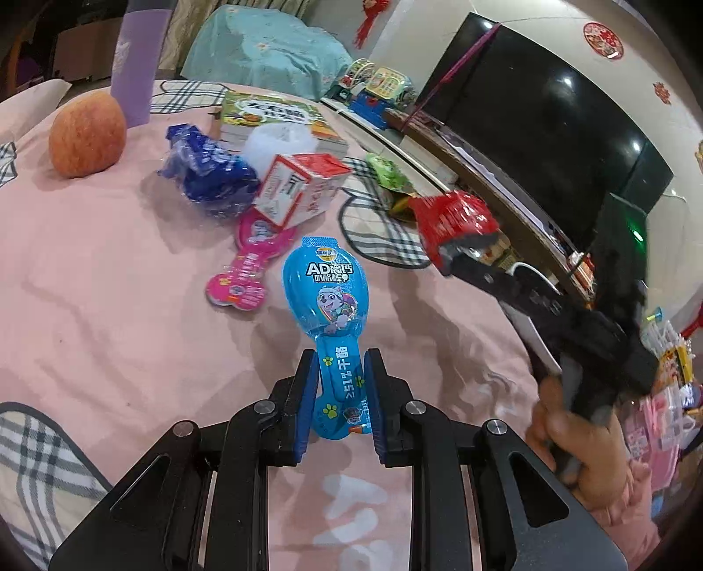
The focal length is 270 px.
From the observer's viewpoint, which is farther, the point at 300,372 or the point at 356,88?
the point at 356,88

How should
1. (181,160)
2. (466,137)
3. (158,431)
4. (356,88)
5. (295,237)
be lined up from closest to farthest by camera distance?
(158,431) → (181,160) → (295,237) → (466,137) → (356,88)

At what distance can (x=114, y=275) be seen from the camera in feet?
0.419

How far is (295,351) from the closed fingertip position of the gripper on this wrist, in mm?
33

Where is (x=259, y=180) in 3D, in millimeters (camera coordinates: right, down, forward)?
(-55, -75, 172)

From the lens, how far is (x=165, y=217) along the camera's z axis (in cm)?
17.1

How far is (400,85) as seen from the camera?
111.7 centimetres

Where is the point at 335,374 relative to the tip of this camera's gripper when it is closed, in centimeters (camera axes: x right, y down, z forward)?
(-0.1, 0.3, -1.4)

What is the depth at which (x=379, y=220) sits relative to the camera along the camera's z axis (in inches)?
10.85

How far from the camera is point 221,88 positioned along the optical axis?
1.210 ft

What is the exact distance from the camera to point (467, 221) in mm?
185

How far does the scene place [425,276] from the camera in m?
0.247

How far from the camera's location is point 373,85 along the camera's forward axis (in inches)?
46.71

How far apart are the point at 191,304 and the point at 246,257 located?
49 millimetres

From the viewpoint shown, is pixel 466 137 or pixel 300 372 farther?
pixel 466 137

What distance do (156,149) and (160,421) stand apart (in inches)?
10.44

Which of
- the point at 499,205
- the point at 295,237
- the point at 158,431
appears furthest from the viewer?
the point at 499,205

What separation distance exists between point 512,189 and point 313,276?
1.257 metres

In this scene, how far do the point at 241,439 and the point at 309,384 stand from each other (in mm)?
38

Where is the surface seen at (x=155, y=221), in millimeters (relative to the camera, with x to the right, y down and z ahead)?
(-136, -50, 165)

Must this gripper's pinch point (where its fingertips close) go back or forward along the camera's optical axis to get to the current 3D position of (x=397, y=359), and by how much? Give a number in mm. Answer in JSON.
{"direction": "forward", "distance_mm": 47}

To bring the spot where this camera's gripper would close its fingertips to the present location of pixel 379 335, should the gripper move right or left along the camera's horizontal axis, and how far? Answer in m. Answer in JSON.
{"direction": "right", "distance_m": 0.029}

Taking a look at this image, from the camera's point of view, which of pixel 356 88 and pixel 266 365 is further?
pixel 356 88

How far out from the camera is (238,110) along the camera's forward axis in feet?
0.896

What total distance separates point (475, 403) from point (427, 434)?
0.482ft

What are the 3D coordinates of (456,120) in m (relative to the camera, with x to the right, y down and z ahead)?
(0.586, -0.833, 1.061)

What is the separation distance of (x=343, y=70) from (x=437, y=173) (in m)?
0.885
